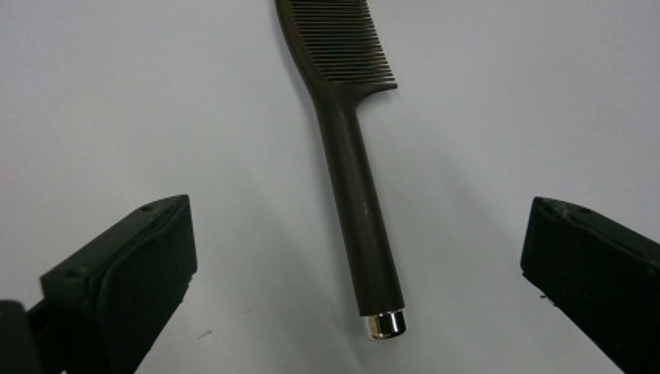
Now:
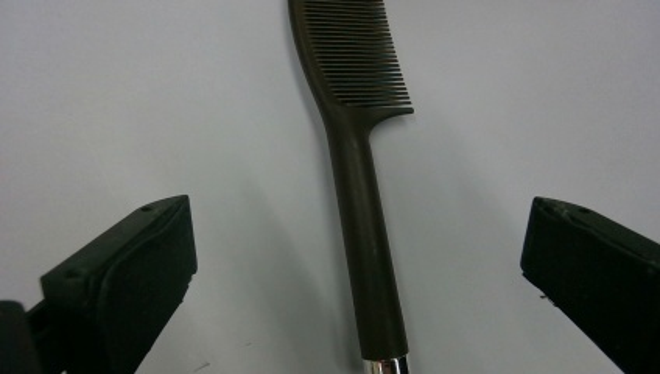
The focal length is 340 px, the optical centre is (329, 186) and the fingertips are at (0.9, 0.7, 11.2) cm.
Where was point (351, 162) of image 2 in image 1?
[339, 132]
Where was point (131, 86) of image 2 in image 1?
[129, 79]
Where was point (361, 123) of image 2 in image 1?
[348, 97]
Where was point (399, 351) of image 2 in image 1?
[395, 304]
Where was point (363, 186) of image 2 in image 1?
[352, 153]
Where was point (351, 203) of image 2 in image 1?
[341, 170]
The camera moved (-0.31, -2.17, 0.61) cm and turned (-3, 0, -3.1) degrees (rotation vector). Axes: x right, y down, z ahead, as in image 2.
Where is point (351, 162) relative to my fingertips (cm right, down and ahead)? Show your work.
Same point in image 1: (339, 132)
Lens distortion: small
With the camera's turn undone = (339, 132) rotated by (3, 0, 3.1) degrees = (343, 114)
Shift in y = 114 - 162 = -48 px
Pixels from centre = 114 - 186 = -72 px
Depth = (focal length * move down - pixels from centre * move ahead) / shift = (340 * (-2.17) - (-72) * 0.61) / (-48) = (-737.8 - (-43.92)) / (-48) = -693.88 / (-48) = 14.5 cm
Right of the camera = (x - centre x) * depth / focal length = (351 - 329) * 14.5 / 340 = 0.9 cm
Down from the camera = (y - centre y) * depth / focal length = (162 - 186) * 14.5 / 340 = -1.0 cm
Offset = (right, down, depth) - fingertips = (0.9, -1.0, 14.5) - (0.9, 0.7, 11.2) = (0.0, -1.7, 3.3) cm
Between the fingers? no
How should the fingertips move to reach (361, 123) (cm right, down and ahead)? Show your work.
Same point in image 1: (348, 97)
Lens distortion: small
With the camera's turn undone = (348, 97) rotated by (3, 0, 3.1) degrees = (354, 79)
Shift in y = 79 - 123 = -44 px
Pixels from centre = 79 - 186 = -107 px
Depth = (focal length * move down - pixels from centre * move ahead) / shift = (340 * (-2.17) - (-107) * 0.61) / (-44) = (-737.8 - (-65.27)) / (-44) = -672.53 / (-44) = 15.3 cm
Right of the camera = (x - centre x) * depth / focal length = (361 - 329) * 15.3 / 340 = 1.4 cm
Down from the camera = (y - centre y) * depth / focal length = (123 - 186) * 15.3 / 340 = -2.8 cm
Offset = (right, down, depth) - fingertips = (1.4, -2.8, 15.3) - (0.9, 0.7, 11.2) = (0.5, -3.5, 4.1) cm
Between the fingers? no
